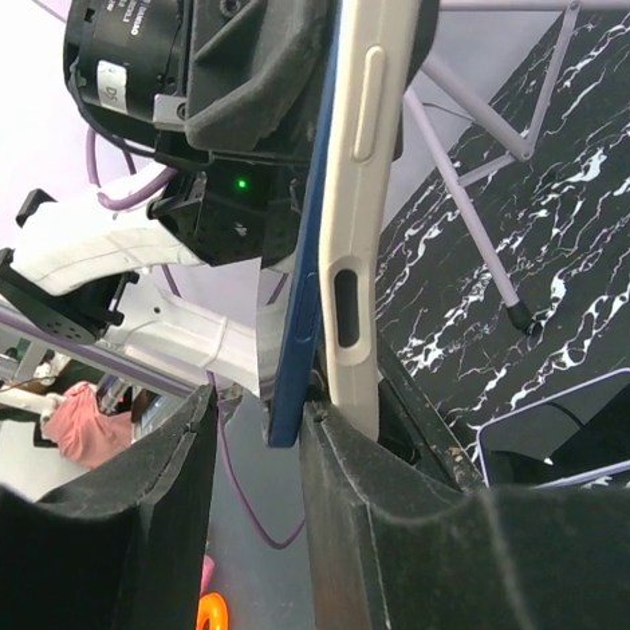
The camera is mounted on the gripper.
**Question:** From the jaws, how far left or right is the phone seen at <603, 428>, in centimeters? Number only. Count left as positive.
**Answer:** -27.5

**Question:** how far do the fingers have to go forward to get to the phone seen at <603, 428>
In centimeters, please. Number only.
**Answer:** 12.9

